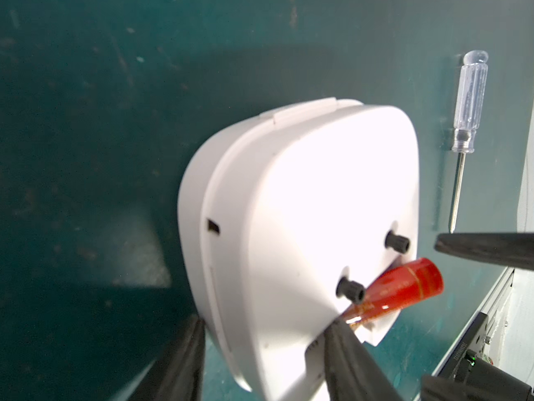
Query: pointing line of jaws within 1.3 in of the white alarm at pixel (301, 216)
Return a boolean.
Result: false
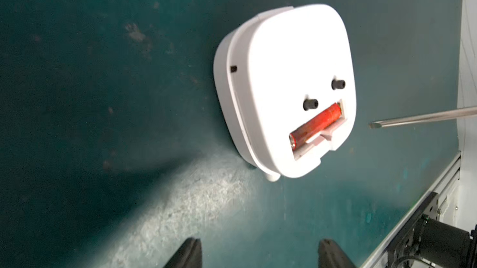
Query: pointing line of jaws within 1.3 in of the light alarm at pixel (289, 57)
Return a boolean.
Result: false
